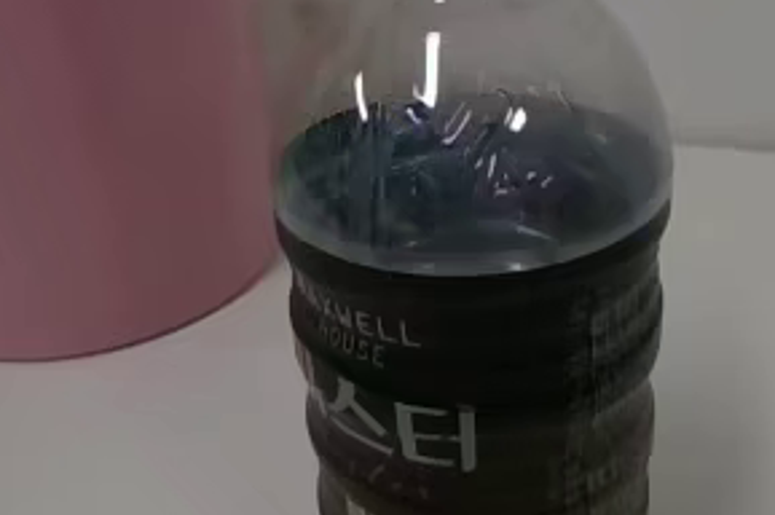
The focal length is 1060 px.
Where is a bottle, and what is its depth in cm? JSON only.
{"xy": [473, 288], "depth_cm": 15.8}
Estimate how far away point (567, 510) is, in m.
0.187
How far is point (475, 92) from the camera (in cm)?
15.7
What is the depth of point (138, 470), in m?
0.296
